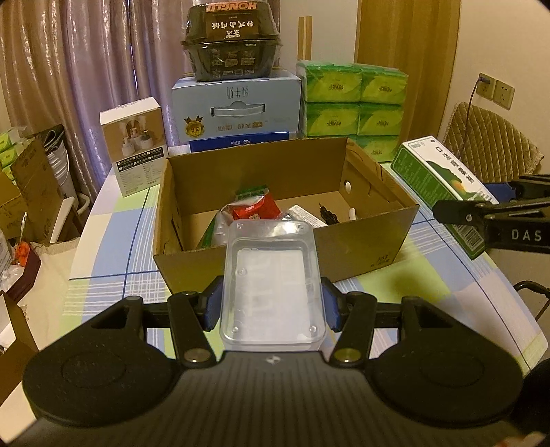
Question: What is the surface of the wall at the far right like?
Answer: Woven or ribbed texture

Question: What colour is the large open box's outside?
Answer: The open box is brown.

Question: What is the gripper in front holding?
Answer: It is holding a white bottle or pouch-like container.

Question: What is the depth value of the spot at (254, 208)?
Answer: 0.361 metres

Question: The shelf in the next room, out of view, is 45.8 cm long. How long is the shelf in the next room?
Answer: 45.8 cm

